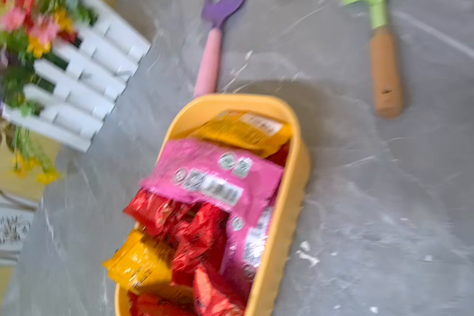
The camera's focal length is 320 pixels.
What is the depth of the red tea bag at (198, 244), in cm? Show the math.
True size ≈ 4.5 cm
Edge pixels: (177, 242), (225, 247)
Apparent size = √((225 - 177)² + (247 - 242)²) = 48 px
Depth = focal length × true size / apparent size = 320 × 4.5 / 48 = 30.0 cm
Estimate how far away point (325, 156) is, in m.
0.329
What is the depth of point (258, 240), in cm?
28.2
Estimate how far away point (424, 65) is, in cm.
30.5
